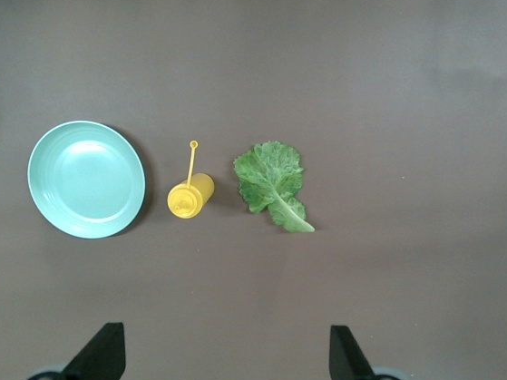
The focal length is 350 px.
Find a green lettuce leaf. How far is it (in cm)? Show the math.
Pixel: (268, 170)
Edge pixels: (263, 143), (279, 225)
Span in the image = √((279 - 263)² + (225 - 143)²) = 84 px
True span ≈ 14.1 cm
Distance from the camera = focal length · true span / span in the image = 350 · 14.1 / 84 = 58.8 cm
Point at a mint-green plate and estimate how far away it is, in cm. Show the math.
Pixel: (84, 170)
Edge pixels: (86, 121), (86, 238)
Span in the image = 238 - 121 = 117 px
True span ≈ 20.0 cm
Distance from the camera = focal length · true span / span in the image = 350 · 20.0 / 117 = 59.8 cm
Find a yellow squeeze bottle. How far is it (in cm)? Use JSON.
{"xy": [190, 195], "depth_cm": 46.2}
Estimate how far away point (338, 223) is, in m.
0.62
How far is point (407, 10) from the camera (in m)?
0.56
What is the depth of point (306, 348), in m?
0.67
